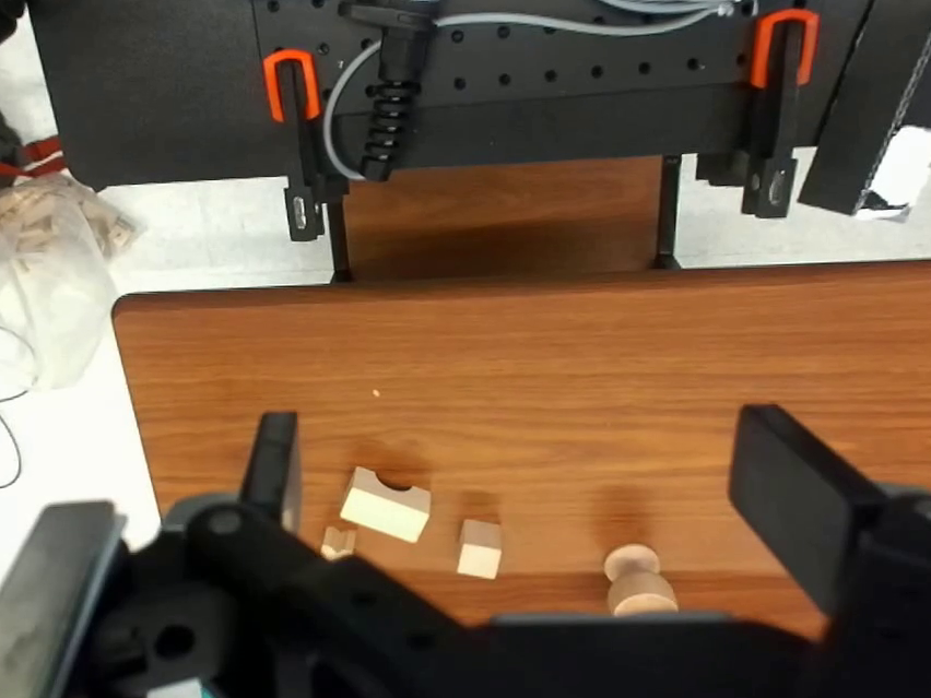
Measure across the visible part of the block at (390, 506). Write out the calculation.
Real span ≈ 6.1 cm
Endpoints: (348, 491), (426, 519)
Span in pixels = √((426 - 348)² + (519 - 491)²) = 83 px
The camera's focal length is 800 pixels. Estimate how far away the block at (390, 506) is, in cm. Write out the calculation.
Distance from the camera = focal length · real span / span in pixels = 800 · 6.1 / 83 = 58.8 cm
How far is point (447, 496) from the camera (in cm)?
62.2
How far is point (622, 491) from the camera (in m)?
0.601
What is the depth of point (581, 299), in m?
0.539
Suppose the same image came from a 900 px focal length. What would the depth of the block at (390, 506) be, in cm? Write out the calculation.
Distance from the camera = focal length · real span / span in pixels = 900 · 6.1 / 83 = 66.1 cm
